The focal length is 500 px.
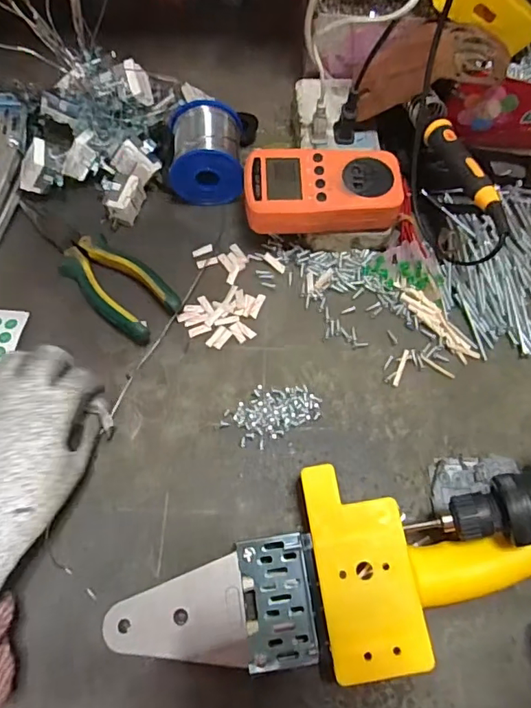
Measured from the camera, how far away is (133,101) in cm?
46.9

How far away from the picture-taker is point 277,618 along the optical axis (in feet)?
1.057

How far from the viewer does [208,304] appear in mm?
428

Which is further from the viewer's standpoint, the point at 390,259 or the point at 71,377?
the point at 390,259

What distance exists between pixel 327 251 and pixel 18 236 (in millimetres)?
278

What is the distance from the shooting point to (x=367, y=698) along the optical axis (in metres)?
0.324

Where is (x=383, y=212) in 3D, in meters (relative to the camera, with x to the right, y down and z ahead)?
(0.096, -0.114, 0.397)

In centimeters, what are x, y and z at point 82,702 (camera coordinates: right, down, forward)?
(-11.4, 21.8, 32.0)

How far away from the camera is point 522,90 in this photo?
1.442ft

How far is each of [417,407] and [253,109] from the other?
35.3cm

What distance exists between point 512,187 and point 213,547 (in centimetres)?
42.5

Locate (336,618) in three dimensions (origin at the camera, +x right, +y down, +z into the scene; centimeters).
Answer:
(4.4, 16.2, 30.8)

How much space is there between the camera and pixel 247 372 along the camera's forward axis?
1.344ft

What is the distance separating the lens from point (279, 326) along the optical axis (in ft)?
1.395

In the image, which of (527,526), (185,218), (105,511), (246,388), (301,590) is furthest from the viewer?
(185,218)

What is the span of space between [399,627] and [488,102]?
0.448 meters

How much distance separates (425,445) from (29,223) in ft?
1.294

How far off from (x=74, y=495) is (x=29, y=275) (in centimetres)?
19.5

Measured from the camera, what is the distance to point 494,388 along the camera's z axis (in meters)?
0.408

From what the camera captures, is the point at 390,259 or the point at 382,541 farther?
the point at 390,259

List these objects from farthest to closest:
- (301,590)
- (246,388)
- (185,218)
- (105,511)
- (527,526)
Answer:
(185,218)
(246,388)
(105,511)
(301,590)
(527,526)

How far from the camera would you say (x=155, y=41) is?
1.980ft

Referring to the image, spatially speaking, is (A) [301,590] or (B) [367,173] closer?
(A) [301,590]
